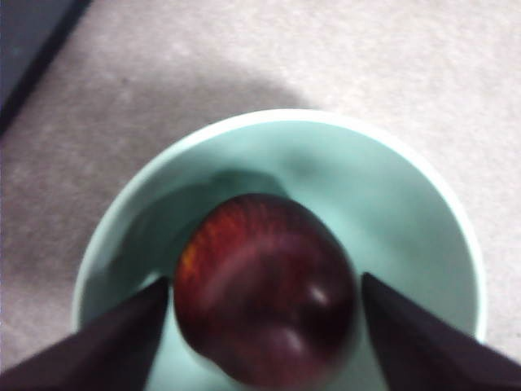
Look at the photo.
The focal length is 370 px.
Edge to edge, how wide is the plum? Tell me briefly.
Something like 53 millimeters.
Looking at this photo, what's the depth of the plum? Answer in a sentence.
The plum sits about 97 millimeters away.
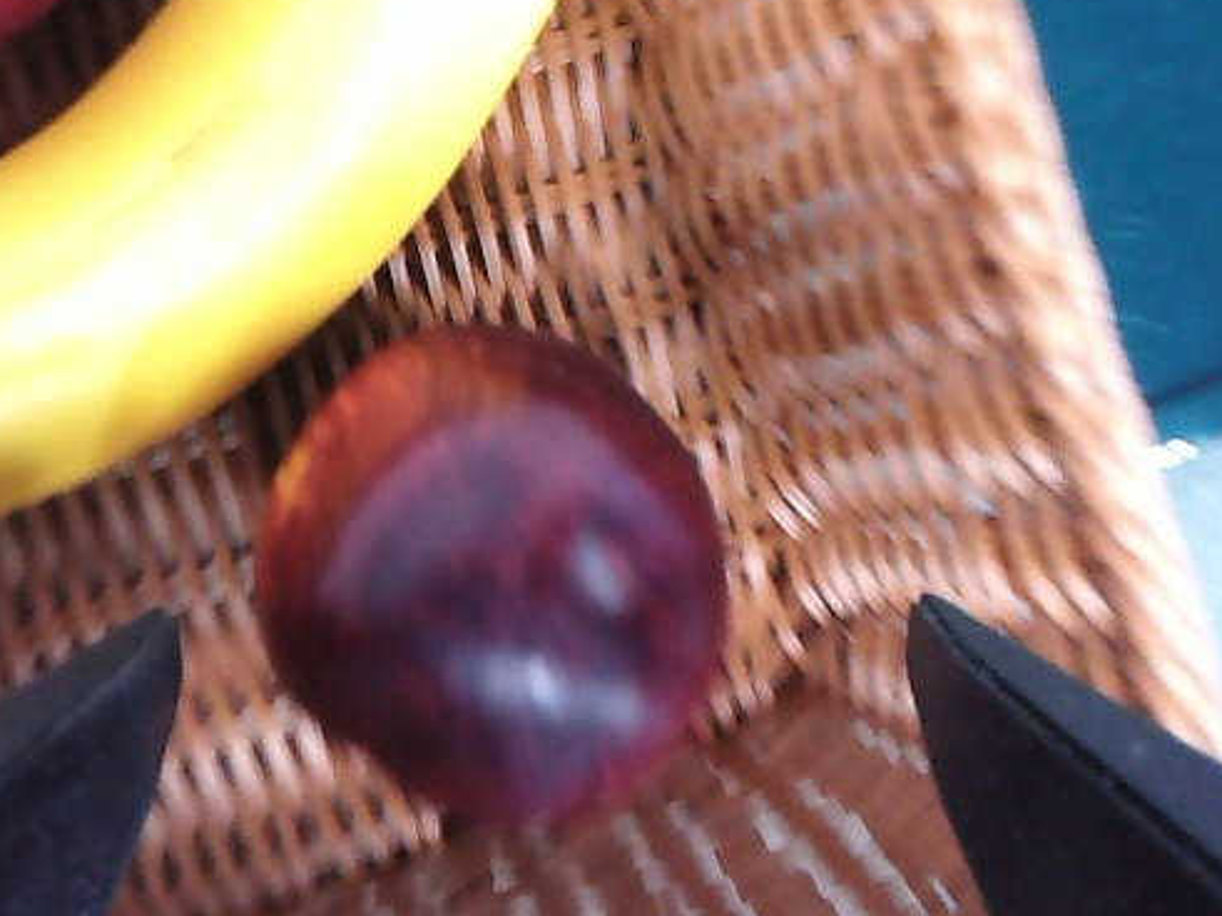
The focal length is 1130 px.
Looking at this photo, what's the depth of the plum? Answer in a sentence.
The plum sits about 122 millimeters away.
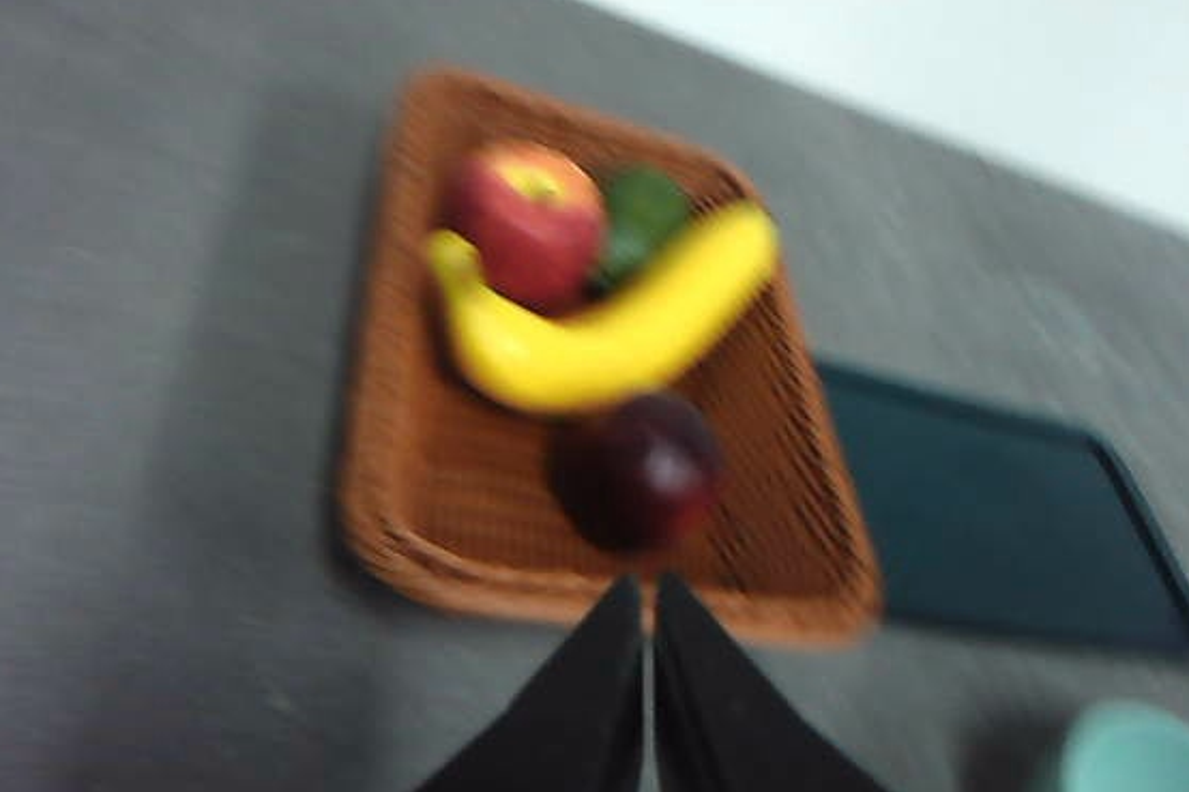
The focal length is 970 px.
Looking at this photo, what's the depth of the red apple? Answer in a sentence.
The red apple sits about 396 millimeters away.
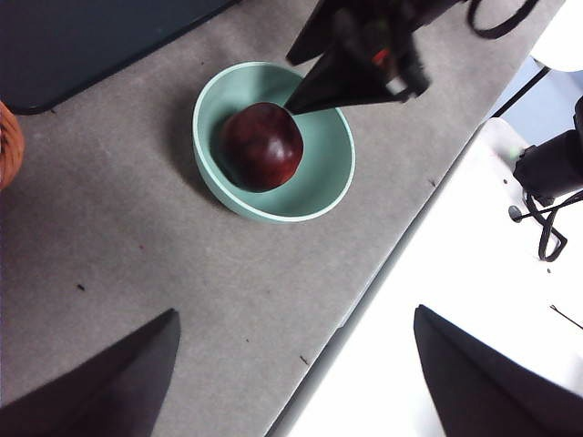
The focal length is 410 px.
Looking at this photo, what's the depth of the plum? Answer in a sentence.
The plum sits about 280 millimeters away.
